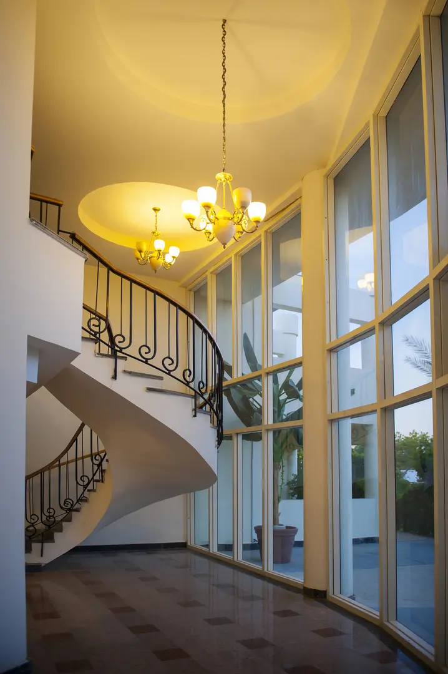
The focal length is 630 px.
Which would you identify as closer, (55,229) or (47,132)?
(47,132)

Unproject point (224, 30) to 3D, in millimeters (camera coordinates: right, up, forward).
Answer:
(8, 2599, 5379)

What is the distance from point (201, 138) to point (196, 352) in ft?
17.7

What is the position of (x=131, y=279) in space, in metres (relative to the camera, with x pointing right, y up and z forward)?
(-0.95, 0.59, 6.53)

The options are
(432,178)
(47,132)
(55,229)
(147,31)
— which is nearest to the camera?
(432,178)

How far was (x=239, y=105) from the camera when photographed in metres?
6.41

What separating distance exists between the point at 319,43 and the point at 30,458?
24.7ft

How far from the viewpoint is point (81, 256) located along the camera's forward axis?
17.8 feet

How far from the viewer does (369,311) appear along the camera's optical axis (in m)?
6.20

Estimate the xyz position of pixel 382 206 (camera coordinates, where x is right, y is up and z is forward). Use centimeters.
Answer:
(147, 120, 586)

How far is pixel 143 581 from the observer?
7.73m

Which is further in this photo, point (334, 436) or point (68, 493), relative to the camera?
point (68, 493)

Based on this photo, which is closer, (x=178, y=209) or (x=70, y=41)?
(x=70, y=41)

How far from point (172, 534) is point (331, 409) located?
5351mm

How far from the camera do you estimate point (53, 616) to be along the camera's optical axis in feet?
19.2

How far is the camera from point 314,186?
24.2 ft

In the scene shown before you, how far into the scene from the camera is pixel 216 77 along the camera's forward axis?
602 cm

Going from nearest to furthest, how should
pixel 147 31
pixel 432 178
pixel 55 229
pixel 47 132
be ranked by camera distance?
pixel 432 178
pixel 147 31
pixel 47 132
pixel 55 229

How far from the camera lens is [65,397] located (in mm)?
6605

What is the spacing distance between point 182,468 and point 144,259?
2.77m

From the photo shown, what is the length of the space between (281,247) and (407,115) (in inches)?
133

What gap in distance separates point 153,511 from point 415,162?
787 centimetres

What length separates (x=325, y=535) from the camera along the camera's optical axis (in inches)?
267
